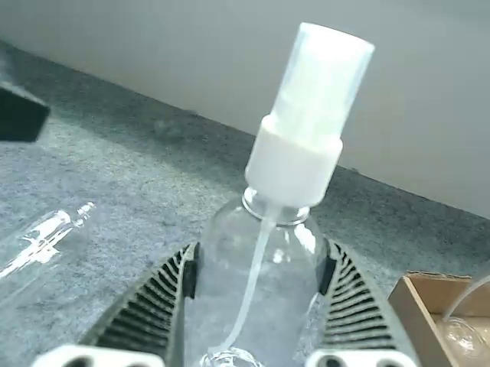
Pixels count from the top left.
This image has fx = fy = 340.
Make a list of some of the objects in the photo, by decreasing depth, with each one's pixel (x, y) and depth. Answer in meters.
- clear plastic bottle: [57, 237], 0.270 m
- clear plastic bottle: [468, 342], 0.266 m
- brown cardboard box: [419, 300], 0.239 m
- clear plastic bottle: [292, 268], 0.097 m

